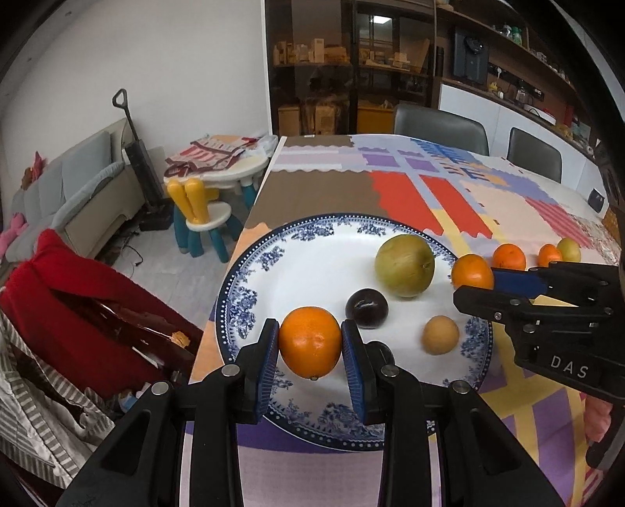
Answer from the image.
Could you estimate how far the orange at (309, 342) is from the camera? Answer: 104 mm
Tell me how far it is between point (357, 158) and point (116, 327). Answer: 499 mm
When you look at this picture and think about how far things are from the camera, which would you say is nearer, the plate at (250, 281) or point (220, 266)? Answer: the plate at (250, 281)
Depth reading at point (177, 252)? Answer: 1363 mm
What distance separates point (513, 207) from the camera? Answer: 317 mm
